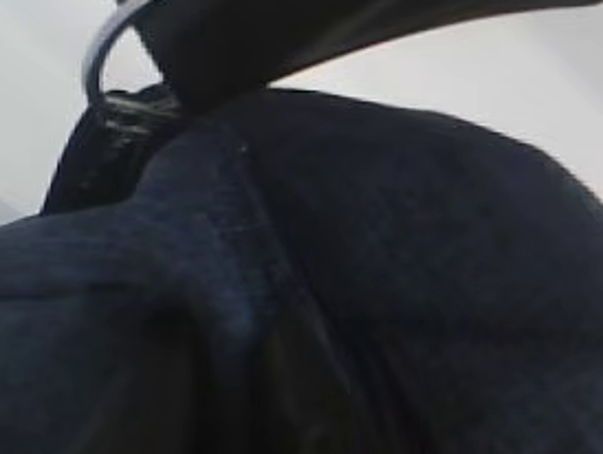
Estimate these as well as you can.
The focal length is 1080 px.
If I drew a straight line from the point at (318, 316) to the point at (234, 404), how long would it be?
A) 2.8 inches B) 5.7 inches C) 1.4 inches D) 0.7 inches
D)
I want to know how far the point at (414, 87) is from the camera.
A) 65.6 inches B) 25.1 inches C) 15.6 inches D) 40.6 inches
C)
Checking: how far is the point at (318, 316) from my camera right now?
A) 2.2 inches B) 4.6 inches
B)
